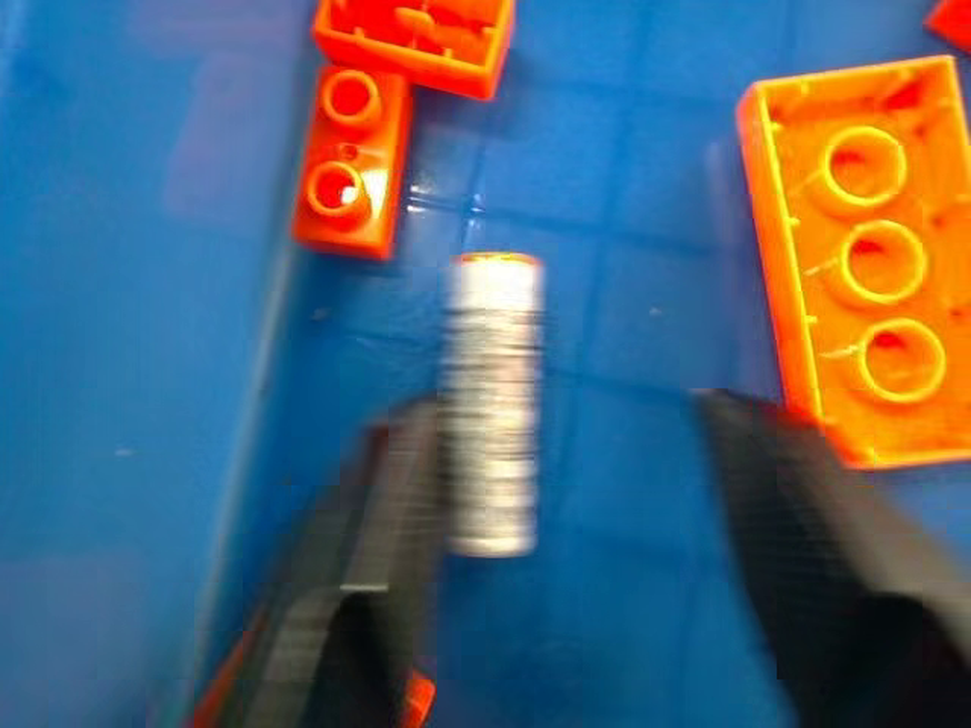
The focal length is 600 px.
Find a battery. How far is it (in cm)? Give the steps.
Location: (493, 340)
Edge pixels: (487, 556), (495, 254)
Span in pixels = √((495 - 487)² + (556 - 254)²) = 302 px
Real span ≈ 5.4 cm
Depth = focal length × real span / span in pixels = 600 × 5.4 / 302 = 10.7 cm
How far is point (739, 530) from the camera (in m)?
0.09
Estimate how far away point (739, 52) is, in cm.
12.5
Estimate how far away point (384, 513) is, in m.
0.07
